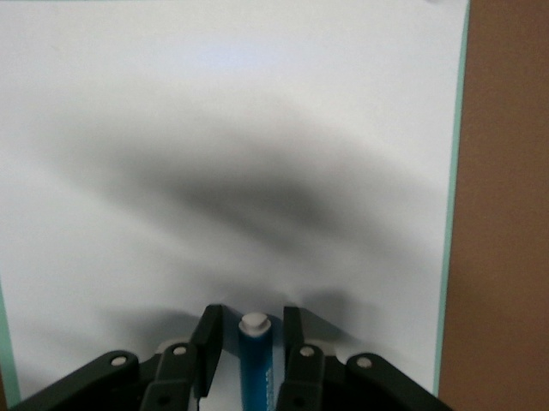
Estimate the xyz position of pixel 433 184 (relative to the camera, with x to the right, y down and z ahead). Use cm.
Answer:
(7.1, -1.0, 14.9)

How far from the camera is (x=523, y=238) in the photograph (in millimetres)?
156

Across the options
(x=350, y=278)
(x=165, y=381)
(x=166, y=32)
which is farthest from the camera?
(x=350, y=278)

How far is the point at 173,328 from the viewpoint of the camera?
0.16 metres

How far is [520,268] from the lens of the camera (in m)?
0.16

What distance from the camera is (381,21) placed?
0.449 ft

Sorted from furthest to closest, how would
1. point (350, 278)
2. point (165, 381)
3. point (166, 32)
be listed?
point (350, 278) > point (166, 32) > point (165, 381)

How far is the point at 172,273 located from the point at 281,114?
89 mm

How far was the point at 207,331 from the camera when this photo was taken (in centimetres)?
13.5

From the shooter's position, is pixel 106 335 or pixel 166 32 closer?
pixel 166 32

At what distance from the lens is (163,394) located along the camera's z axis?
0.09m

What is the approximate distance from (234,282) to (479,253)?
0.387ft

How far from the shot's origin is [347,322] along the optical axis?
0.16 metres

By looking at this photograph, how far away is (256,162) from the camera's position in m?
0.15

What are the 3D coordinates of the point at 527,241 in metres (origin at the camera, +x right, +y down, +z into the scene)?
(0.119, 0.017, 0.156)

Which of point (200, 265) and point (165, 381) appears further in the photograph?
point (200, 265)

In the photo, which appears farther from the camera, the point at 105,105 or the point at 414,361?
the point at 414,361

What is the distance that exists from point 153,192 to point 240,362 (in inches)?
3.49

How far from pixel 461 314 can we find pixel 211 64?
0.17 m

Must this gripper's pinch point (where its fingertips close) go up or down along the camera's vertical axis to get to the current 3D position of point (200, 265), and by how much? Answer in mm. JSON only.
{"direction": "up", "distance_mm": 32}

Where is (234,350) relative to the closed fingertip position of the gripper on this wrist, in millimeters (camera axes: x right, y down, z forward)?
(-10, 12, 1)

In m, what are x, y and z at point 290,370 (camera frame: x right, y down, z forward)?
(0.005, 0.054, 0.109)

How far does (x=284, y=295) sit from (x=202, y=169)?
0.07 meters

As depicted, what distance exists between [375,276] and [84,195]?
0.14 metres

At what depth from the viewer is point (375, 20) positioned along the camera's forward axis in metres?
0.14

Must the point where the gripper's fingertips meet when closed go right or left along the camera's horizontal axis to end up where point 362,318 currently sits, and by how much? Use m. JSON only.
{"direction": "right", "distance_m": 0.053}

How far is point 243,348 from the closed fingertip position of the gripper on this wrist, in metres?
0.01
